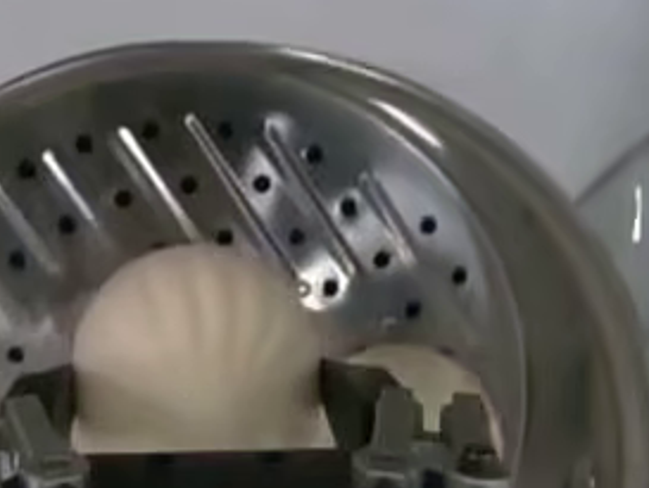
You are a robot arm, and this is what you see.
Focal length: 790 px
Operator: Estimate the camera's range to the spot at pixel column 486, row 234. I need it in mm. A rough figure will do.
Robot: 320 mm.
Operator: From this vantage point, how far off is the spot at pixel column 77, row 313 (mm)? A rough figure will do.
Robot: 288 mm.
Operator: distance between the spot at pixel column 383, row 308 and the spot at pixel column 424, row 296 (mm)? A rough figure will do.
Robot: 17 mm.
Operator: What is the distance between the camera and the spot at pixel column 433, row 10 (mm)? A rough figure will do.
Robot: 459 mm.
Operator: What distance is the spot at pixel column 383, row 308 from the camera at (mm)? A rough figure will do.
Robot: 322 mm.
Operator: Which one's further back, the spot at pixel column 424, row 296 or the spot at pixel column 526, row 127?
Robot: The spot at pixel column 526, row 127.
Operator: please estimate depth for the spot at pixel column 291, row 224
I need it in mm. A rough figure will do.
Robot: 304 mm.
